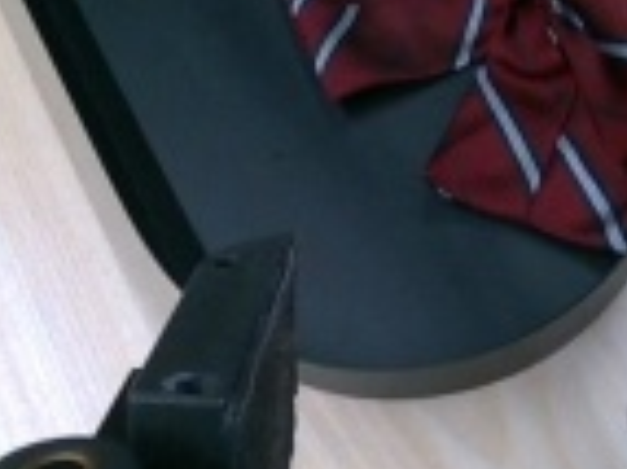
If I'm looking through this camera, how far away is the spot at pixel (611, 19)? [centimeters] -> 23 cm
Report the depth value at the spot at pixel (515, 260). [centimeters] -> 26 cm
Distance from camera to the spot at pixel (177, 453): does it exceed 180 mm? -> no
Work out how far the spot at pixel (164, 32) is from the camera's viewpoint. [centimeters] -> 31 cm
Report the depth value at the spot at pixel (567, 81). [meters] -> 0.27 m
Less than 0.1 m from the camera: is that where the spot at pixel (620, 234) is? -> no
